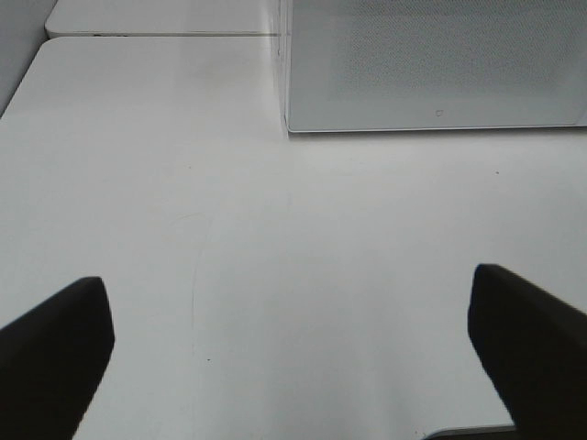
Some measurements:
<question>The microwave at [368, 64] right of the gripper?</question>
<answer>Yes.</answer>
<question>Along the approach direction, how far is the microwave past the fingertips? Answer in cm.</question>
<answer>Approx. 39.6 cm.</answer>
